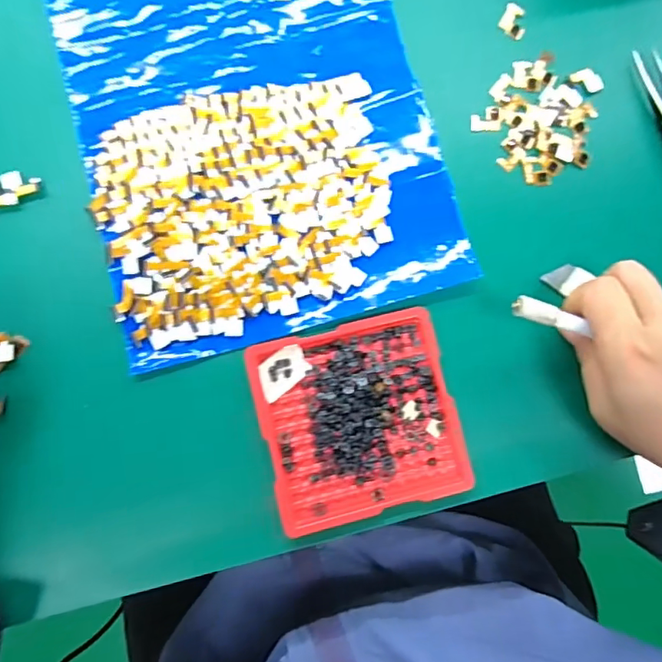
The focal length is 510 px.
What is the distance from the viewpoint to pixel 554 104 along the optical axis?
0.305 m

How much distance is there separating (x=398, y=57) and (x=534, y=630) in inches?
13.32

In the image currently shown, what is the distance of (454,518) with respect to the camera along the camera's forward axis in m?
0.391

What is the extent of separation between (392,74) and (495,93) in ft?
0.203

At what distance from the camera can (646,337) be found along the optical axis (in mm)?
226

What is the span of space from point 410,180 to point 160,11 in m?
0.179

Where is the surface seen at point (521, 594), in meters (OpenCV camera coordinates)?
(0.116, 0.160, 0.294)

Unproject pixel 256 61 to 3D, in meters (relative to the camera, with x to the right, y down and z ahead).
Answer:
(-0.043, -0.157, 0.316)

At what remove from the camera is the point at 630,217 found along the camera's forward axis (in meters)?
0.300

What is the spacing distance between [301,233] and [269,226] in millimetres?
18

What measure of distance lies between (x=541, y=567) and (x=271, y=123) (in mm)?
345

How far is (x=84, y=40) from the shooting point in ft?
1.049

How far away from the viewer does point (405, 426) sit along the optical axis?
0.889 ft

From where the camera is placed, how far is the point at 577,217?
0.299 meters

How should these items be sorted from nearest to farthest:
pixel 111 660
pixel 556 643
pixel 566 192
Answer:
pixel 556 643 → pixel 566 192 → pixel 111 660

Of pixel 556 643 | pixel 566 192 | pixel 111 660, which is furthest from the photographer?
pixel 111 660

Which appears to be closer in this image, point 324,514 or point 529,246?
point 324,514

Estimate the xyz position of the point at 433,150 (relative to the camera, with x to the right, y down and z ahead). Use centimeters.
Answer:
(6.0, -10.4, 30.4)

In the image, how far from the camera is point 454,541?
0.349 m

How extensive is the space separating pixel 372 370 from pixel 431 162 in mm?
126

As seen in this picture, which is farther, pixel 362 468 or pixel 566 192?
pixel 566 192

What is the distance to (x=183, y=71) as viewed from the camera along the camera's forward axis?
31.7cm

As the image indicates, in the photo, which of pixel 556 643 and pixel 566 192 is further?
pixel 566 192
